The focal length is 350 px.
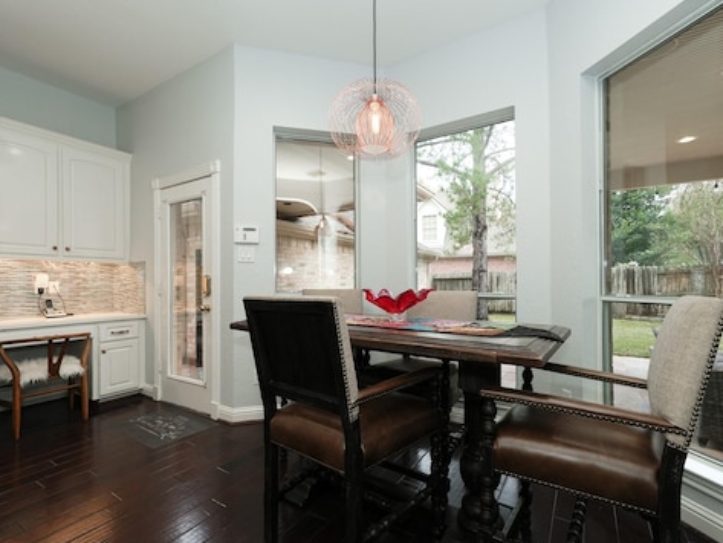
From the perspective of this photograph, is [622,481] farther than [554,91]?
No

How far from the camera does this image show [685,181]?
6.09ft

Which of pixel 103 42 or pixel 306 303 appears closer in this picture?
pixel 306 303

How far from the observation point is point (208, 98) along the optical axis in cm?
333

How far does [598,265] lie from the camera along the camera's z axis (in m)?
2.27

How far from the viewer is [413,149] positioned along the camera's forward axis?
3349mm

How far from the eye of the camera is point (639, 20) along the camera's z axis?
1.90 meters

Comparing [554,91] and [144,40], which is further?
[144,40]

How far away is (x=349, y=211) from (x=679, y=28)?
2.53 m

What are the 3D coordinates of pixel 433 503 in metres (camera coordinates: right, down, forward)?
(0.33, 1.04, 1.52)

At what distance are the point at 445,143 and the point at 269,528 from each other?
3098 mm

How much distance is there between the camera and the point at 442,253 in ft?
10.5

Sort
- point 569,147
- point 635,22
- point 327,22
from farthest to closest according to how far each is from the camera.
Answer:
1. point 327,22
2. point 569,147
3. point 635,22

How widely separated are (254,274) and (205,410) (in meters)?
1.30

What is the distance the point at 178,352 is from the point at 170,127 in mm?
2196

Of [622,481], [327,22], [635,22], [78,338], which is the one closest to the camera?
[622,481]

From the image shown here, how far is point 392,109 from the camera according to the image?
237 centimetres

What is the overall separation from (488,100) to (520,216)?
986 mm

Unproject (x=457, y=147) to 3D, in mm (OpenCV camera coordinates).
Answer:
(884, -1101, 3184)

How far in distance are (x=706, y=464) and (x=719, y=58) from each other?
2008mm

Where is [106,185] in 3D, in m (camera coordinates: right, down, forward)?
(-2.58, -0.86, 3.84)

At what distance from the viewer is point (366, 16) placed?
280 centimetres

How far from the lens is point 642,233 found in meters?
2.04
